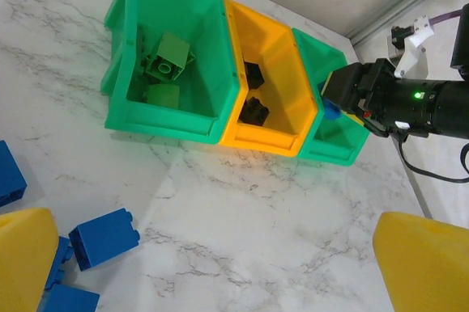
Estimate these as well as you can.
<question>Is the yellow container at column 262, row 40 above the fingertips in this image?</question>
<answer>yes</answer>
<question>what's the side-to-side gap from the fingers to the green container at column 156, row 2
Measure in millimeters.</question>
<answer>71 millimeters left</answer>
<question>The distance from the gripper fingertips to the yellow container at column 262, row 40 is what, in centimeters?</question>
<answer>39.7 centimeters</answer>
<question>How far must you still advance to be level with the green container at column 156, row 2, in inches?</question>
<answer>12.6 inches</answer>
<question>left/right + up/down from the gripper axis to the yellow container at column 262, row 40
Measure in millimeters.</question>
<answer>65 millimeters right and 42 millimeters down</answer>
